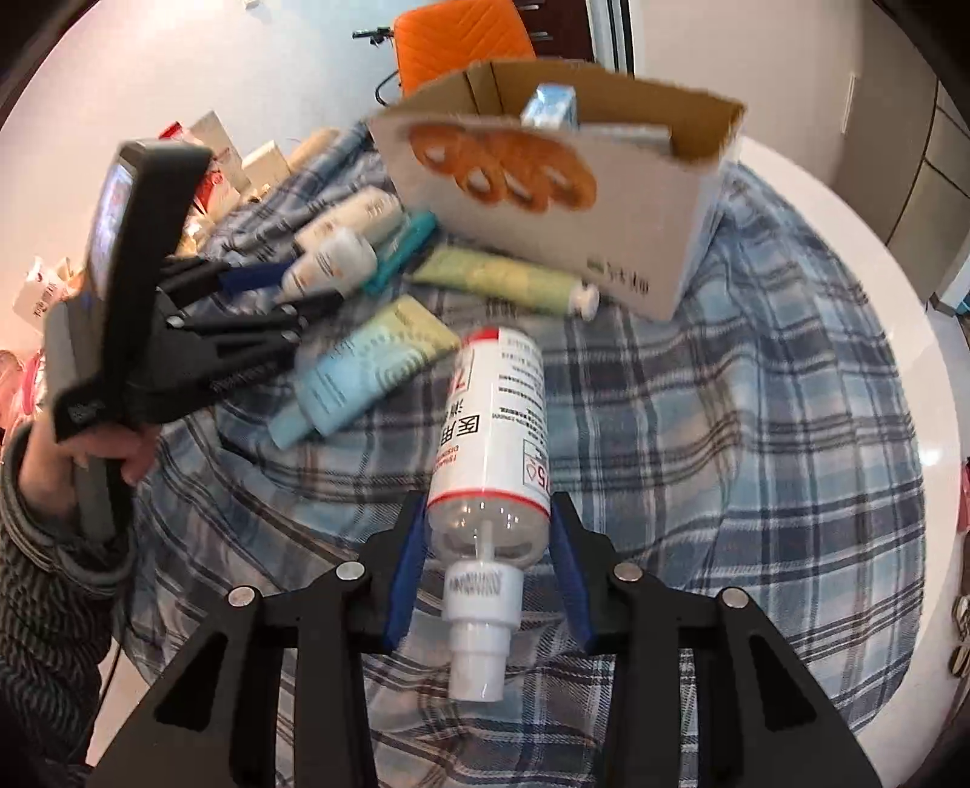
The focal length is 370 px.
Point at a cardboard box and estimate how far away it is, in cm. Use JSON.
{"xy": [628, 217], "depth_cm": 14.1}
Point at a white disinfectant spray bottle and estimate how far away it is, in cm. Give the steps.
Location: (490, 482)
Edges: (427, 514), (549, 514)
Size in the image = 549 − 427 = 122 px
Real size ≈ 3.5 cm
Depth = focal length × real size ÷ size in the image = 370 × 3.5 ÷ 122 = 10.6 cm
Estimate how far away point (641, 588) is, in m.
0.069
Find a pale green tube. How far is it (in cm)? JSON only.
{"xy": [530, 285], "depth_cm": 18.2}
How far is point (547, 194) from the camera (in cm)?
16.0
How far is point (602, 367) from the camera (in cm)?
17.1
